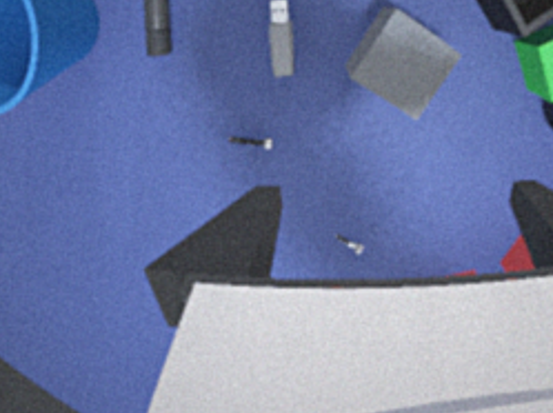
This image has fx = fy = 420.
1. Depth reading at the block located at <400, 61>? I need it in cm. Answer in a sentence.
From where the picture was taken, the block located at <400, 61> is about 18.0 centimetres away.
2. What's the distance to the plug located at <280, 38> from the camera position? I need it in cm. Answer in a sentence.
The distance from the camera to the plug located at <280, 38> is 20.5 centimetres.
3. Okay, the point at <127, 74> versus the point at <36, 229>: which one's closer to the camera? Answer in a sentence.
Of the two, the point at <127, 74> and the point at <36, 229>, the one nearest the camera is the point at <127, 74>.
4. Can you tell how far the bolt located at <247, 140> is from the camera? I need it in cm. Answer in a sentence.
The camera sees the bolt located at <247, 140> at a depth of 24.2 centimetres.
